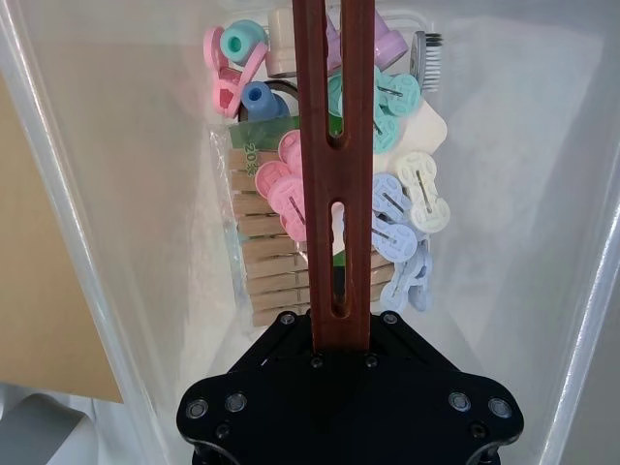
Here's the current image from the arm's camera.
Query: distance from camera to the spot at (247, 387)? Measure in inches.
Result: 4.5 inches
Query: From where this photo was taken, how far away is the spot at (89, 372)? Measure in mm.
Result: 458 millimetres
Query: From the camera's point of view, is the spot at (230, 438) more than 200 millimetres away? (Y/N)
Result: N
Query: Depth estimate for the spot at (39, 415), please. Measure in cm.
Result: 49.3 centimetres
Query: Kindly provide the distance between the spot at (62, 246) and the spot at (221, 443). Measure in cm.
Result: 39.0 centimetres
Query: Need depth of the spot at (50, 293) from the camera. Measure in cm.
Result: 42.2 centimetres
